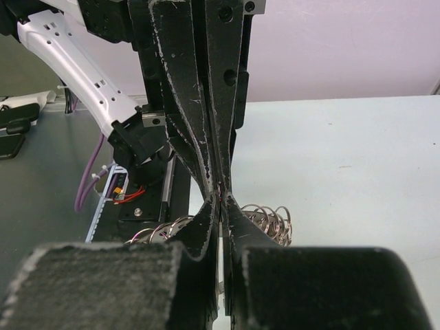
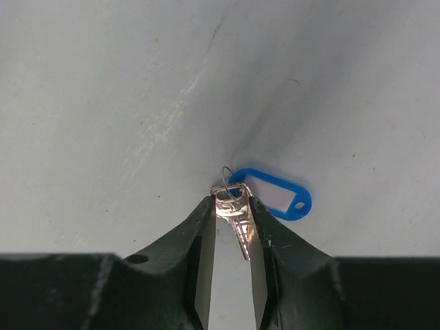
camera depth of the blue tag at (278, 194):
17 cm.
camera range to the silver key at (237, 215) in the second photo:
17 cm.
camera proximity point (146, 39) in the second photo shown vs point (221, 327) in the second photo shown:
Point (146, 39) in the second photo shown.
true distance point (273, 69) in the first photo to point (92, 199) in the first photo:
52 cm.
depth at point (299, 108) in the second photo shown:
16 cm.
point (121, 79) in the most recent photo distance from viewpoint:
16 cm.
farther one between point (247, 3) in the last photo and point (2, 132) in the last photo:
Point (2, 132) in the last photo.
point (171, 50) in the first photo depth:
15 cm.
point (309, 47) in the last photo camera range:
15 cm.
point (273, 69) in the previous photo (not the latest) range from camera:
69 cm.
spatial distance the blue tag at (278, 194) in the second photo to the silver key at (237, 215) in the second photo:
3 cm.
